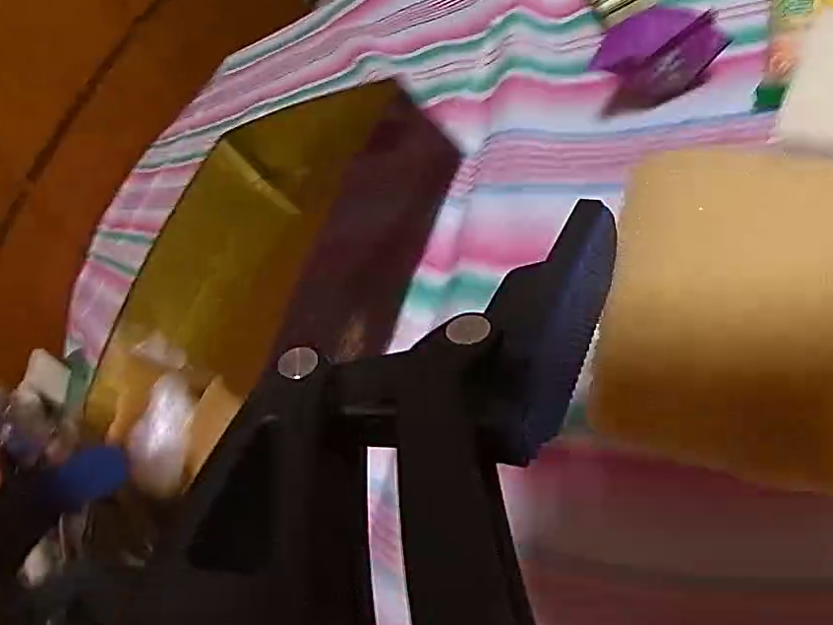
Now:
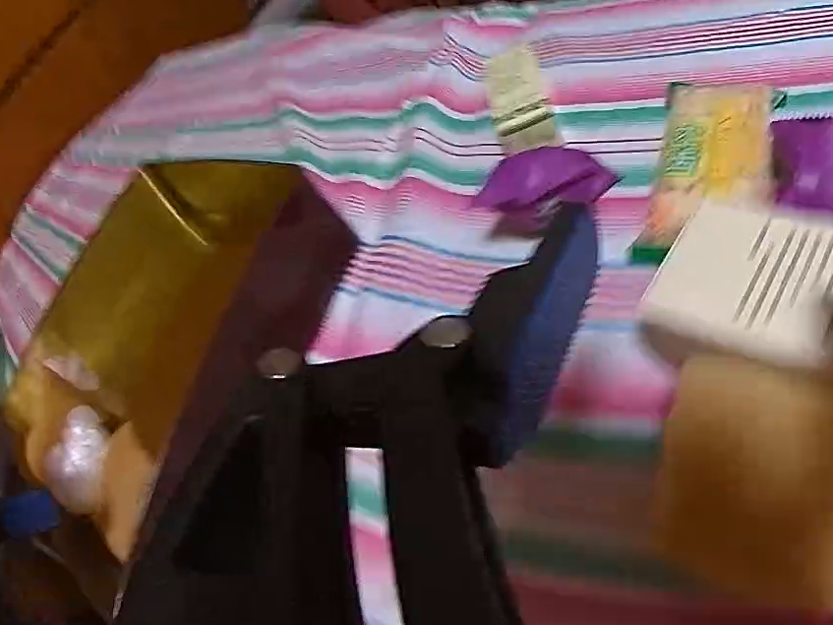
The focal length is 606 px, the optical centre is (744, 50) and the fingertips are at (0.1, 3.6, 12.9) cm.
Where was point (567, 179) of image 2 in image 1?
[685, 28]
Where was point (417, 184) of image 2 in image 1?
[519, 82]
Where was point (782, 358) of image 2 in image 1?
out of view
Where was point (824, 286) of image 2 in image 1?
out of view
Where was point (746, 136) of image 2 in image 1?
out of view
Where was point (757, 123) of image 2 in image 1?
out of view
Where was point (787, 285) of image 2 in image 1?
out of view
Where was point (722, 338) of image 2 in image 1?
out of view
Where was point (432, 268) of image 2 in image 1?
[547, 151]
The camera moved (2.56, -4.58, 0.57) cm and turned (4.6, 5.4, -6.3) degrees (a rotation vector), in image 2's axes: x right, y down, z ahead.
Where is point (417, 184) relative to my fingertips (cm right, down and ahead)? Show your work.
Same point in image 1: (519, 82)
Lens distortion: too large to triangulate
Depth by eye ≈ 28.5 cm
Right of the camera ≈ -17.5 cm
Down from the camera ≈ 7.2 cm
Offset = (right, down, depth) − fingertips = (-17.5, 7.2, 28.5) − (0.1, 3.6, 12.9) = (-17.6, 3.6, 15.6) cm
Between the fingers? no
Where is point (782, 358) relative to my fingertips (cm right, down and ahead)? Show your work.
Same point in image 1: out of view, so can't triangulate
Depth by eye ≈ 15.1 cm
Right of the camera ≈ 1.1 cm
Down from the camera ≈ 8.5 cm
Offset = (right, down, depth) − fingertips = (1.1, 8.5, 15.1) − (0.1, 3.6, 12.9) = (1.0, 4.9, 2.2) cm
Between the fingers? no
